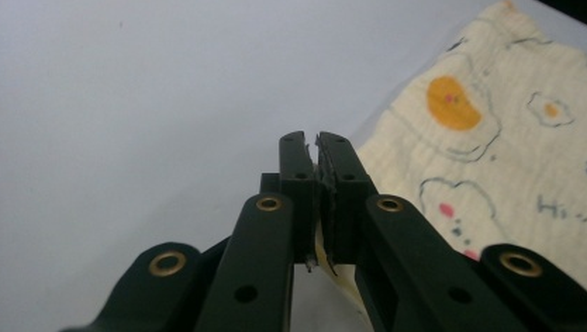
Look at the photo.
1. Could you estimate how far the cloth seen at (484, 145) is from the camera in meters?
0.180 m.
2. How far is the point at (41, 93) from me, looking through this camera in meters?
0.166 m.
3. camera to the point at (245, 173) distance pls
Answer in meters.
0.156 m.
